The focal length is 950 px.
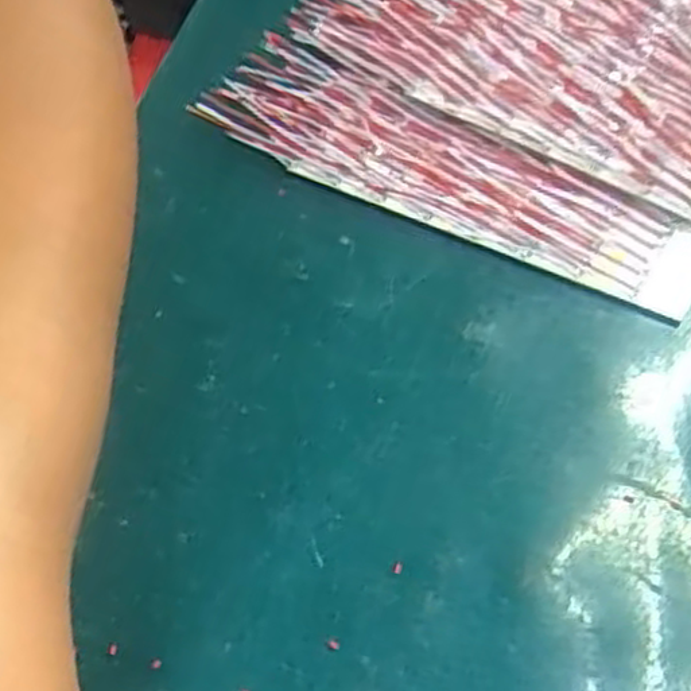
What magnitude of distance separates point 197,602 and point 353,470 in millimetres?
57

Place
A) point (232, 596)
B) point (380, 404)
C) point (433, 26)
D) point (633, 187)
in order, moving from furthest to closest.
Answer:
point (433, 26) > point (633, 187) > point (380, 404) > point (232, 596)

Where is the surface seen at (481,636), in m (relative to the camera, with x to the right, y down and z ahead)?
(0.033, 0.072, 0.232)

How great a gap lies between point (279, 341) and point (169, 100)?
4.56 inches

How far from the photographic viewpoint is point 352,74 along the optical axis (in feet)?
1.19

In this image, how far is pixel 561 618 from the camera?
0.770ft

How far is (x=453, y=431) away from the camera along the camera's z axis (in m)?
0.27

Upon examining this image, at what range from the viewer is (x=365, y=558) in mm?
245

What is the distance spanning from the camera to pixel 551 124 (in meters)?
0.34

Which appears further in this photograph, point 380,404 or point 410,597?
point 380,404

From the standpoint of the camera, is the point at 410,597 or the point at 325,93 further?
the point at 325,93

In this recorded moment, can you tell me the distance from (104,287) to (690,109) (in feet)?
0.77

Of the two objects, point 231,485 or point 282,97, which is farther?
point 282,97

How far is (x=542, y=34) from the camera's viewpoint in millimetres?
366

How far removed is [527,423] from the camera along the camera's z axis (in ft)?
0.90

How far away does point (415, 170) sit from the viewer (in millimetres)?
336

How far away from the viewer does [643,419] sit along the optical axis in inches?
10.95

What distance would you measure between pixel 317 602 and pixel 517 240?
0.14 metres

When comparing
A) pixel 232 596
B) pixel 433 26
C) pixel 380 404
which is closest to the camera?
pixel 232 596

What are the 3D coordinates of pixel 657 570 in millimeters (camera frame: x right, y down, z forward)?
(79, 58, 246)

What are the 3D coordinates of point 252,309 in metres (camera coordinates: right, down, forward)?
(-0.030, -0.011, 0.300)

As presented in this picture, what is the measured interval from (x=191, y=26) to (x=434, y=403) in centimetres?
20.3
